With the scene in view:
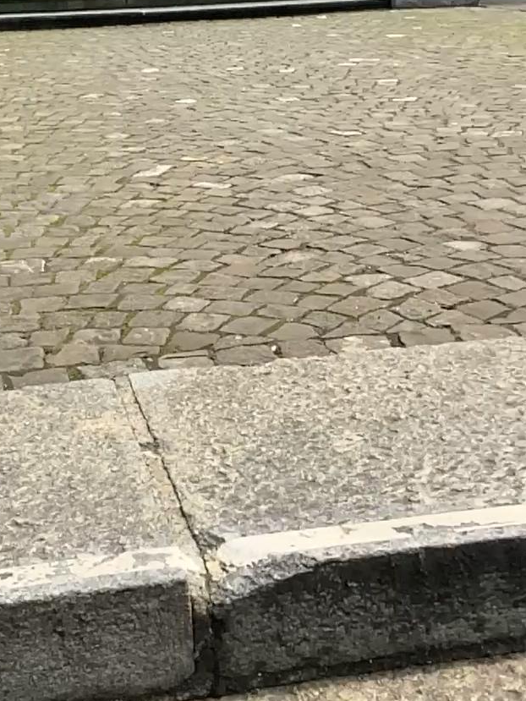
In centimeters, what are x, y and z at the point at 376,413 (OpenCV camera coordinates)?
(17, 9, 200)

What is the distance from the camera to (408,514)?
5.39 ft

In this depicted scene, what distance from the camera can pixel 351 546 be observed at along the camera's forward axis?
155 cm

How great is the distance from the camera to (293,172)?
150 inches

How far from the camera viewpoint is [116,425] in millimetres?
1956

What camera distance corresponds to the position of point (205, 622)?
1487 millimetres

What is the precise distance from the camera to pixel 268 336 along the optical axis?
7.76 feet

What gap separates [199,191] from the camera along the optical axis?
142 inches

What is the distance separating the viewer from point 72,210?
3422mm

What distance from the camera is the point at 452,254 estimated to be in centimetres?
290
